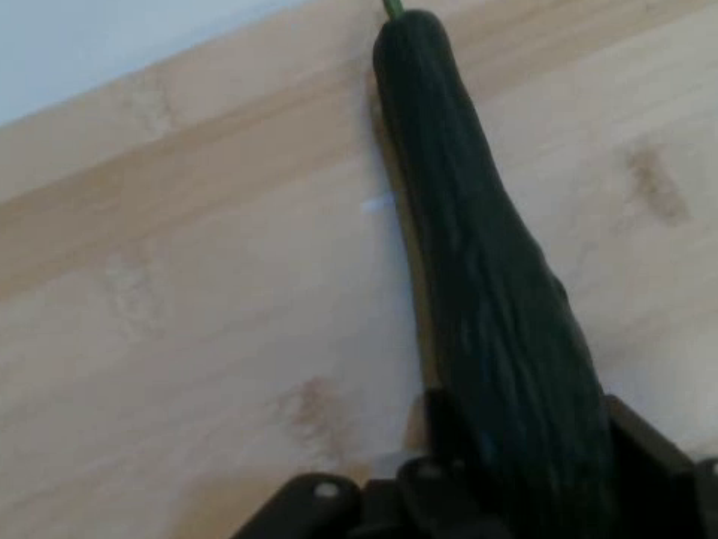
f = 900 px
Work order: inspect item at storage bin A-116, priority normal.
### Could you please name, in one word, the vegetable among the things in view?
Cucumber

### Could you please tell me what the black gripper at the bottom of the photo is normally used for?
It is normally used for grasping and holding objects.

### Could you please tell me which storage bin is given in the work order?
A-116

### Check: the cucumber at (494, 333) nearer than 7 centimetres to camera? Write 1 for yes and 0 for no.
0

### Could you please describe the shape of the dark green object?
Long and tapered

